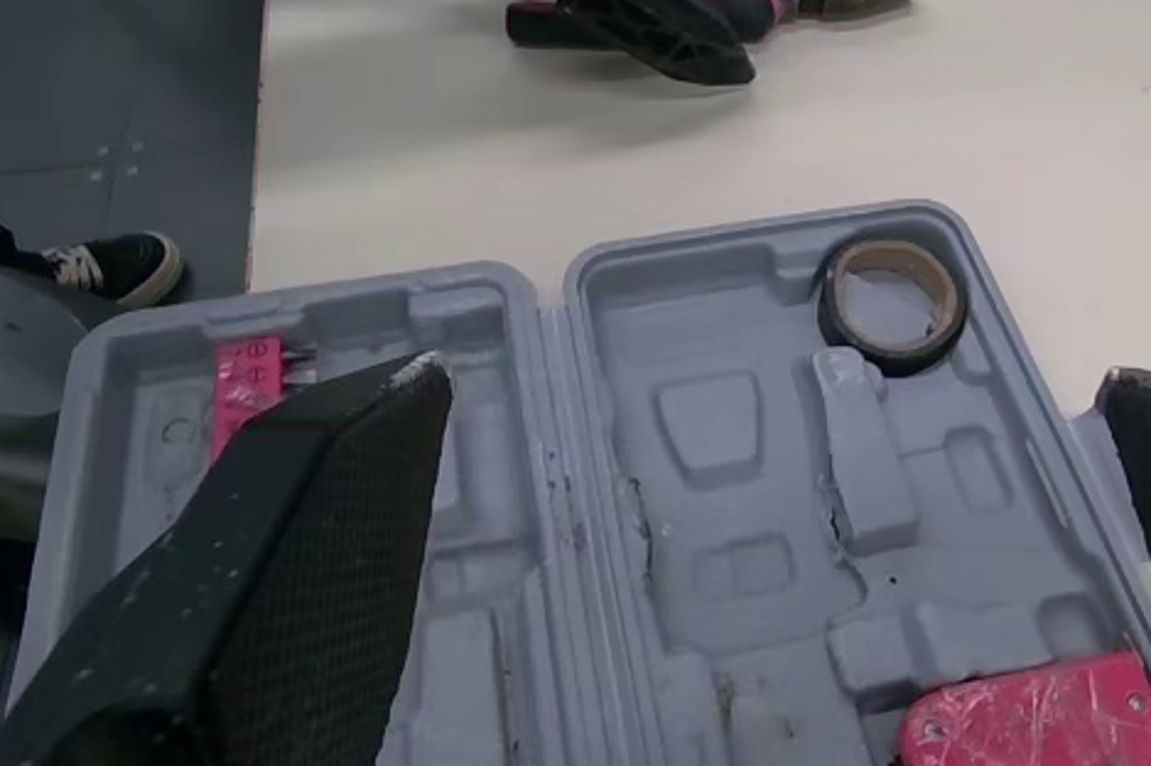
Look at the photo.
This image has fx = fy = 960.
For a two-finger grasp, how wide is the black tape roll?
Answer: approx. 41 mm
